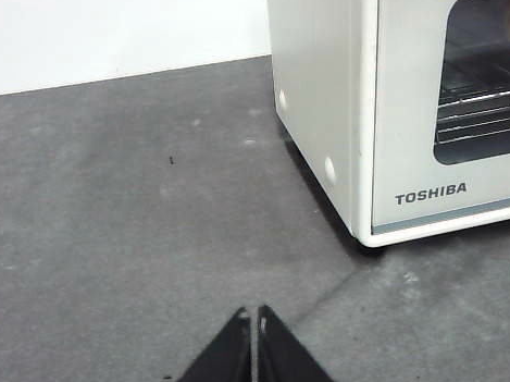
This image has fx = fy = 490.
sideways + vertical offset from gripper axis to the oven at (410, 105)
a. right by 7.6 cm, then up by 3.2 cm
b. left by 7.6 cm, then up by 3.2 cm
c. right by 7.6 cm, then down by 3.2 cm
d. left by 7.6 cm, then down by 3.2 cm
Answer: a.
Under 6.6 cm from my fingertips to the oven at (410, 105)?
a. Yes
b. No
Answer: b.
